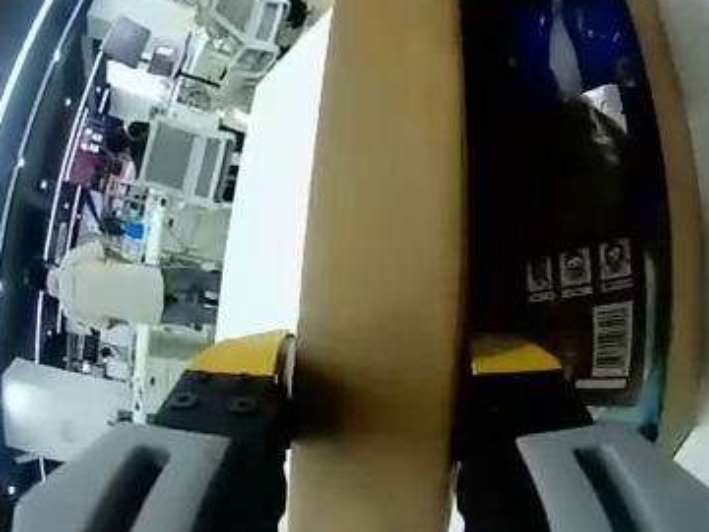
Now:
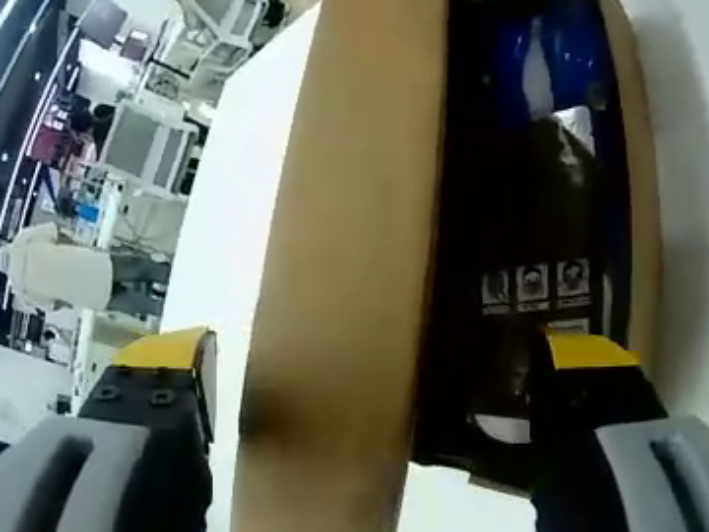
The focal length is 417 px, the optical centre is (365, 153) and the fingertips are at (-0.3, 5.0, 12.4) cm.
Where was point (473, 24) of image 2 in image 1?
[493, 10]
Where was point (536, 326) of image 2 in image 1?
[581, 311]
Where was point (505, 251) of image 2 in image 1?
[541, 238]
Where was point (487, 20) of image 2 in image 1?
[506, 4]
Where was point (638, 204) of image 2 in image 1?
[673, 180]
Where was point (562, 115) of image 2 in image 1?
[591, 94]
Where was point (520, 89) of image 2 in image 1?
[548, 70]
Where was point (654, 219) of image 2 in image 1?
[693, 194]
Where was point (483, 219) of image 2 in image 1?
[521, 206]
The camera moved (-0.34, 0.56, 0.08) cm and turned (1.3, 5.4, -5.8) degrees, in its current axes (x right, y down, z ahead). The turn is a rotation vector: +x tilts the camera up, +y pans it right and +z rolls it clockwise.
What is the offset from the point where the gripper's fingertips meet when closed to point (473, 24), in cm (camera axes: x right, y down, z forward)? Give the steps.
Match in image 1: (493, 10)
Lens distortion: too large to triangulate
Estimated depth: about 28.2 cm
Right of the camera: about 7.8 cm
Down from the camera: about -9.2 cm
From the fingertips = (right, down, depth) - fingertips = (7.8, -9.2, 28.2) - (-0.3, 5.0, 12.4) = (8.1, -14.2, 15.8) cm
Would the fingertips close on that exact spot? no
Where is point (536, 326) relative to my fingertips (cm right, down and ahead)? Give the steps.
Match in image 1: (581, 311)
Lens distortion: too large to triangulate
Estimated depth: about 17.5 cm
Right of the camera: about 8.2 cm
Down from the camera: about 8.3 cm
From the fingertips = (right, down, depth) - fingertips = (8.2, 8.3, 17.5) - (-0.3, 5.0, 12.4) = (8.5, 3.3, 5.1) cm
Would the fingertips close on that exact spot? no
